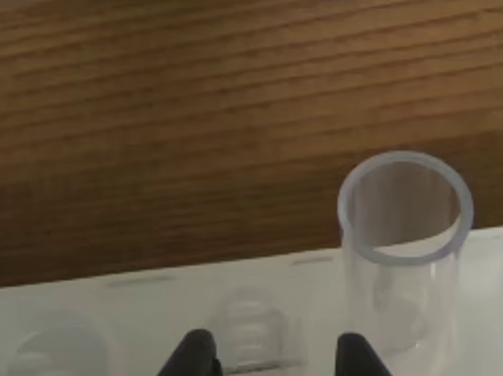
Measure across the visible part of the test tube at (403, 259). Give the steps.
Real size ~ 2.1 cm
Edge pixels: (344, 259), (457, 259)
Size in the image = 457 - 344 = 113 px
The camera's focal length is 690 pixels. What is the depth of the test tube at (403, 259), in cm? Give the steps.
Distance from the camera = focal length * real size / size in the image = 690 * 2.1 / 113 = 12.8 cm
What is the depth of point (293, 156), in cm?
23.8
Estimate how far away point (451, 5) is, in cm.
27.4
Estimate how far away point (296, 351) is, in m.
0.117
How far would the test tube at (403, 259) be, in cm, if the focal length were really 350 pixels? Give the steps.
Distance from the camera = focal length * real size / size in the image = 350 * 2.1 / 113 = 6.5 cm
